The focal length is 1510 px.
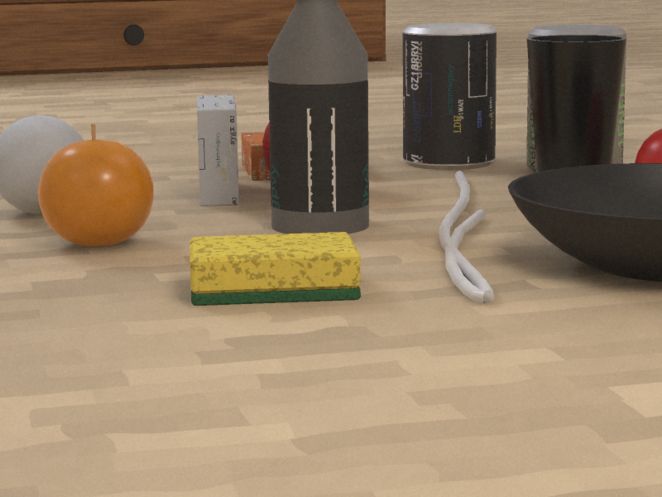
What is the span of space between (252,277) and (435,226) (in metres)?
0.225

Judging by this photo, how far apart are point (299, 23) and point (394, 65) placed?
3.768 feet

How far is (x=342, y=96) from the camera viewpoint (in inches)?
36.56

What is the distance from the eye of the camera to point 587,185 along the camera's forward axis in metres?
0.917

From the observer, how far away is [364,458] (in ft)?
1.802

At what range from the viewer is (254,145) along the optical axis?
1146 mm

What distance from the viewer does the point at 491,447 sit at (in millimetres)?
559

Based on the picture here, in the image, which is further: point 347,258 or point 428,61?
point 428,61

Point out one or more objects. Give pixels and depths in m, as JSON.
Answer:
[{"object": "can", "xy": [449, 95], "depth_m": 1.172}, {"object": "sponge", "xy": [274, 268], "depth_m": 0.773}]

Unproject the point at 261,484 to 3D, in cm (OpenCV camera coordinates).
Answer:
(-2.4, 8.2, 52.5)

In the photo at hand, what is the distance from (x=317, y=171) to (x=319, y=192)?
0.013m

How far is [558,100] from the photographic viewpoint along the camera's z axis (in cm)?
100.8

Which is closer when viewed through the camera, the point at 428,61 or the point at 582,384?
the point at 582,384

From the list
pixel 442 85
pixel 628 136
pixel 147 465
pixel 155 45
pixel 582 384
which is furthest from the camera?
pixel 155 45

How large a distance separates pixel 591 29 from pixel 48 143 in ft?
1.372

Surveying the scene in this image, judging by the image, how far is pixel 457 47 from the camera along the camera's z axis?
116.5 cm

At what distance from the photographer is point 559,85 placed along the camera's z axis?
1.005 m

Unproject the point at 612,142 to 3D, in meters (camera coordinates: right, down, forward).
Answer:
(0.191, -0.072, 1.027)
